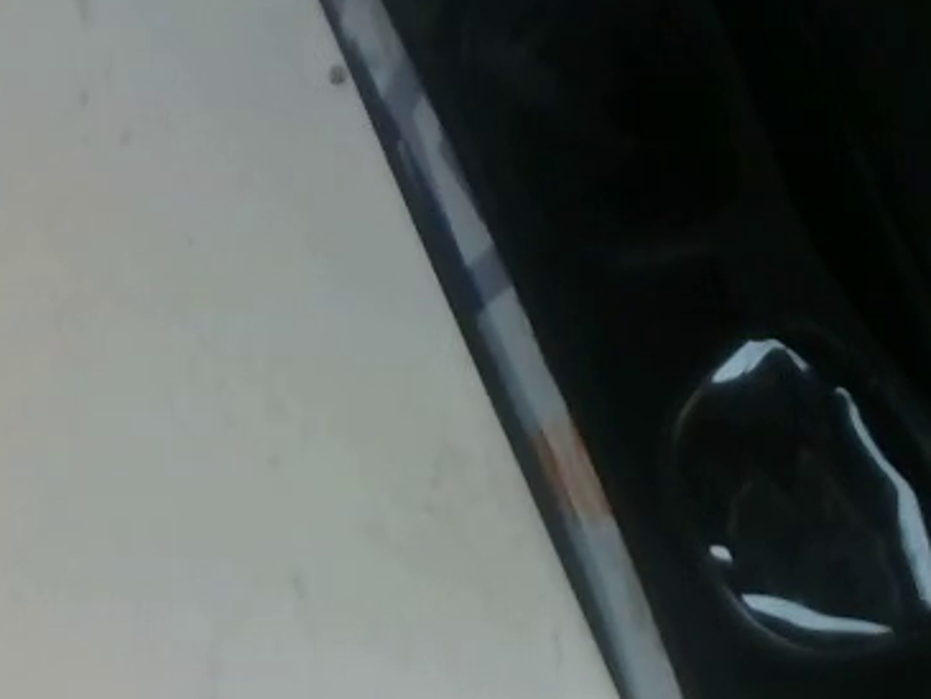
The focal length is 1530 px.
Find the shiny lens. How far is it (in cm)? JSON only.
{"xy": [832, 506], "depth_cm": 24.5}
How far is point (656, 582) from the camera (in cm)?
24.5
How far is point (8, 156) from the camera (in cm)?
27.2
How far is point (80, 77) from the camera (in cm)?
27.2
